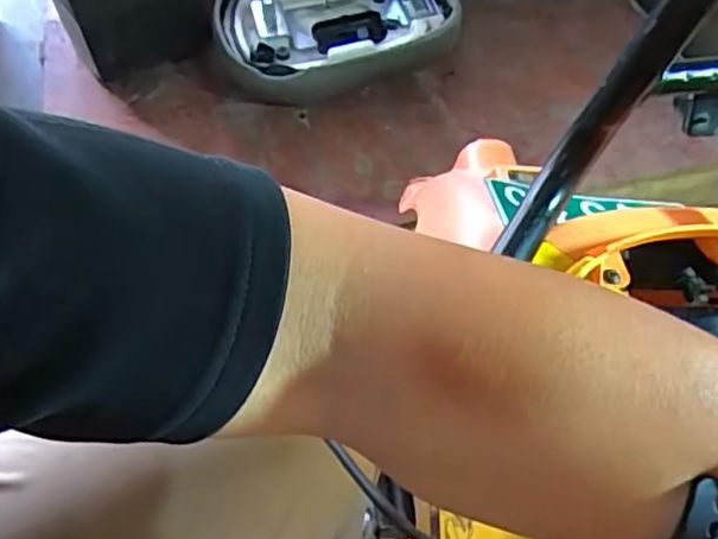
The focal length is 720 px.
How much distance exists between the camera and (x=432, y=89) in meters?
1.106

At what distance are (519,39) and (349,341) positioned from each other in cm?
108.6

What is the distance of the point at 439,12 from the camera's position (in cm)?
104.7

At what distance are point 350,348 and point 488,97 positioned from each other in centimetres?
90.0

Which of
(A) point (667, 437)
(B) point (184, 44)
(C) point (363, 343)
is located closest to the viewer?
(A) point (667, 437)

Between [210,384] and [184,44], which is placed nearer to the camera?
[210,384]

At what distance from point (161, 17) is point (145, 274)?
2.843 feet

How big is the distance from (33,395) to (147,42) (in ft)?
2.769

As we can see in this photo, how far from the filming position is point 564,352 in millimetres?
217

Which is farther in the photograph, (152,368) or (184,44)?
(184,44)

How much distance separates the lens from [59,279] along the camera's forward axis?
0.681 feet

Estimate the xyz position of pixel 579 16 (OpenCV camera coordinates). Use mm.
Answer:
(377, -433, 1201)

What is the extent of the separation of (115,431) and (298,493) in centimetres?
19.3

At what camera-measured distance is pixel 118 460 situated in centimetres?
40.6

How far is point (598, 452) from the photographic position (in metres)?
0.212

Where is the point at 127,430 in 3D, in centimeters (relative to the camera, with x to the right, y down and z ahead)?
(-7.6, 5.3, 24.0)

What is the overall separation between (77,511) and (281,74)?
0.735 m

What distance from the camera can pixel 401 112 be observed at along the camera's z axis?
1.086 m

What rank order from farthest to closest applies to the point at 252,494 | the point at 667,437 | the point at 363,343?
the point at 252,494, the point at 363,343, the point at 667,437

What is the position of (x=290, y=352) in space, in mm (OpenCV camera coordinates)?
(-22, 27, 234)

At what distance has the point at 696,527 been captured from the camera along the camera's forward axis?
0.209 meters

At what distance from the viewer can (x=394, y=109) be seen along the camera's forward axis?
3.586ft

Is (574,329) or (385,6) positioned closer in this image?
(574,329)
